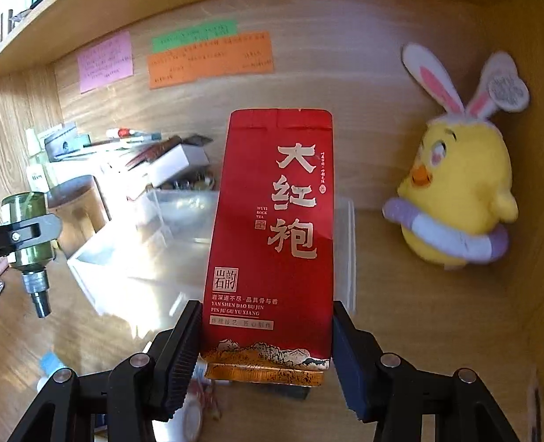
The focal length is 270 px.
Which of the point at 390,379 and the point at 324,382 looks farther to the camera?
the point at 324,382

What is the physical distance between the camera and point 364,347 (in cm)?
7.9

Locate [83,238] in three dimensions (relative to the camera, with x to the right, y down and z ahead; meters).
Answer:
(-0.250, 0.019, 0.299)

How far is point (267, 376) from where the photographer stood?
98 mm

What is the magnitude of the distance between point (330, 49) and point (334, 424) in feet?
1.345

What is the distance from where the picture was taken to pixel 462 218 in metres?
0.223

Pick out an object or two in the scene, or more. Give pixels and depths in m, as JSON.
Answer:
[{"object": "bottle", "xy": [30, 208], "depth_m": 0.137}, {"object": "red tea packet", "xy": [276, 212], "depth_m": 0.119}, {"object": "yellow plush chick", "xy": [457, 194], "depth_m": 0.223}]

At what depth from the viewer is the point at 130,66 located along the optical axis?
0.368m

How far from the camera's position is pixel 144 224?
12.85 inches

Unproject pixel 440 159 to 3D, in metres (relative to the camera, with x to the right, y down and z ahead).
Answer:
(0.174, -0.066, 0.239)

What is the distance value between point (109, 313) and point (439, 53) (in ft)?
1.723

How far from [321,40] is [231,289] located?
1.141ft

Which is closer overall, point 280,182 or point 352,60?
point 280,182

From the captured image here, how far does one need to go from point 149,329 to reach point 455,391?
10.22 inches

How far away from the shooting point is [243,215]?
0.120 meters

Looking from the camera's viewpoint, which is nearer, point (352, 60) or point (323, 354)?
point (323, 354)

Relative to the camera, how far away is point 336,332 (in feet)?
0.313

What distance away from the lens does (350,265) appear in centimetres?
19.5
